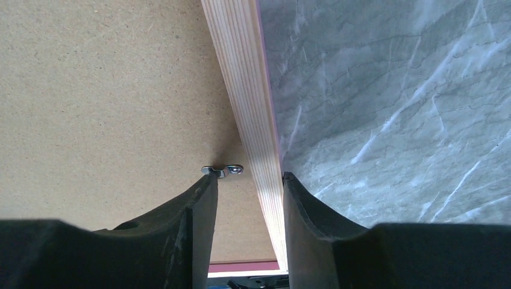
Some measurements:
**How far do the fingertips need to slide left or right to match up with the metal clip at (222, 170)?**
Left 0.6 in

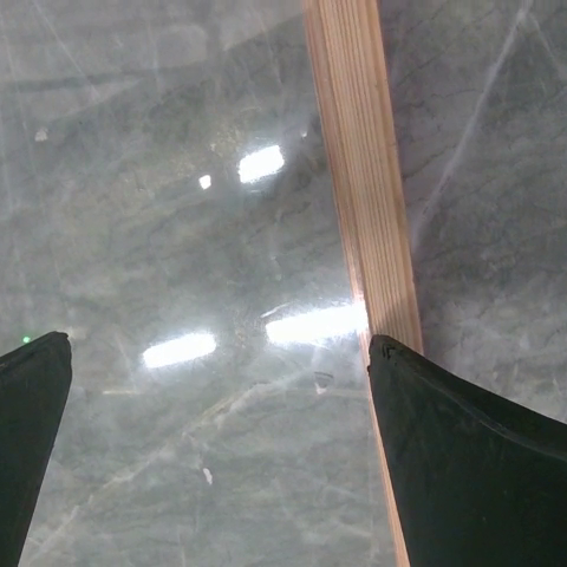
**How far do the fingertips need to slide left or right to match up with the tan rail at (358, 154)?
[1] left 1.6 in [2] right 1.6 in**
[2] right 1.6 in

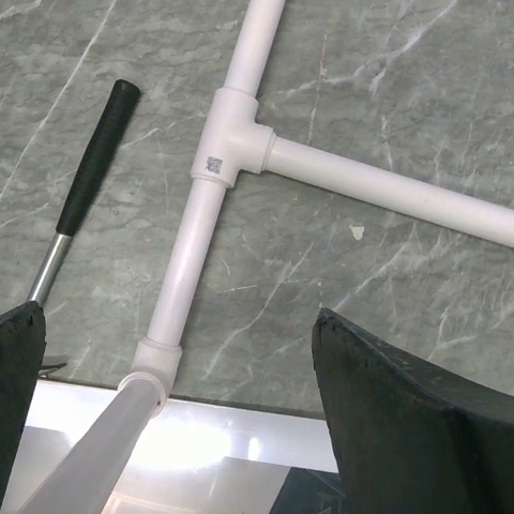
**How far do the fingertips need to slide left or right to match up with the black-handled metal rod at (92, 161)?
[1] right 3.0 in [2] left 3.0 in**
[2] left 3.0 in

